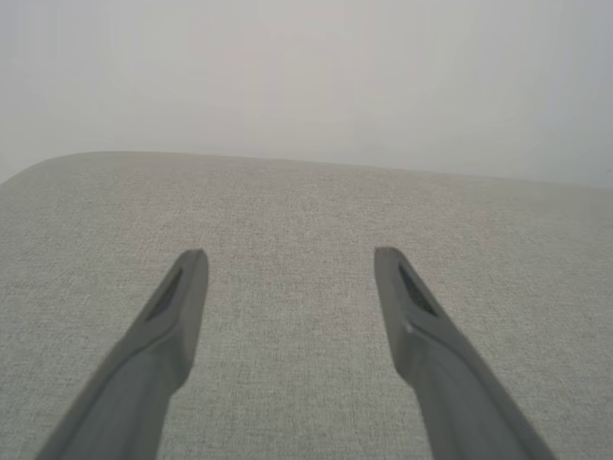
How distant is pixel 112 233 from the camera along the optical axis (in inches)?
13.65

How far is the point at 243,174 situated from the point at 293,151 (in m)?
0.28

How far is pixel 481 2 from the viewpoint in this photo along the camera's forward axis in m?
0.60

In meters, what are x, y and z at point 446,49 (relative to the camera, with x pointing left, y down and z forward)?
(-0.215, -0.279, 0.640)

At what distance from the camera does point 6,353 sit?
0.24 m

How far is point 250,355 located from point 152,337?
183 mm

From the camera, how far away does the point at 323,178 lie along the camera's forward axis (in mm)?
463

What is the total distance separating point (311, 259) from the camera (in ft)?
1.08

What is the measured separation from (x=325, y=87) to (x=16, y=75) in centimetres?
50.1

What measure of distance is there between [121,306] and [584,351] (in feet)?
1.01

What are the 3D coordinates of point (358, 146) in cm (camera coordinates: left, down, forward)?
(-8.9, -14.6, 72.5)

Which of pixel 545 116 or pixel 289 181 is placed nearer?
pixel 289 181

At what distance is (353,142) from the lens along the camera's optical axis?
0.72 m

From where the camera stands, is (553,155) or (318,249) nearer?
(318,249)

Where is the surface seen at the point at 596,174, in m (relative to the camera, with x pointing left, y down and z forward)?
(-0.526, -0.101, 0.756)

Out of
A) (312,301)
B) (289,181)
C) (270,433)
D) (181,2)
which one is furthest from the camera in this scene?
(181,2)

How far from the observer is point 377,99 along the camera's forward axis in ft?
2.24

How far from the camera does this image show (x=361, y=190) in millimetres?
438

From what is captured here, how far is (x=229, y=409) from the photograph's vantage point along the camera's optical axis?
22.6cm

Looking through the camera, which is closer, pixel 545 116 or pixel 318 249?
pixel 318 249

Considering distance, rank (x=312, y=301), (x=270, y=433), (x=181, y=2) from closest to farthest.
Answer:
(x=270, y=433)
(x=312, y=301)
(x=181, y=2)

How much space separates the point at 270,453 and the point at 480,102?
2.129ft

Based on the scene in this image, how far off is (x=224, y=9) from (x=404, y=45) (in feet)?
0.91
